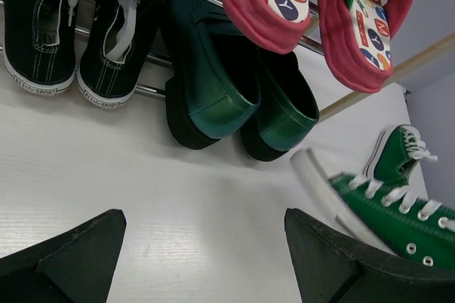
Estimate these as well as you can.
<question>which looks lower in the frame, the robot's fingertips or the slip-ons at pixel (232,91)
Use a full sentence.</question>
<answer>In the frame, the robot's fingertips appear lower than the slip-ons at pixel (232,91).</answer>
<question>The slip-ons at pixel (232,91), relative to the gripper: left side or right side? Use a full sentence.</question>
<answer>Relative to the gripper, the slip-ons at pixel (232,91) is on the right.</answer>
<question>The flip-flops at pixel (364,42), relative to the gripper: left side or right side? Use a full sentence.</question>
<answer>Relative to the gripper, the flip-flops at pixel (364,42) is on the right.</answer>
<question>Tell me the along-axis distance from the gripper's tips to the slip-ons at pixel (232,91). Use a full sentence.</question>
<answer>The forward distance from the fingertips along the gripper's axis to the slip-ons at pixel (232,91) is 189 mm.</answer>
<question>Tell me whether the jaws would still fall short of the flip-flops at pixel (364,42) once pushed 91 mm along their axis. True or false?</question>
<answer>true</answer>
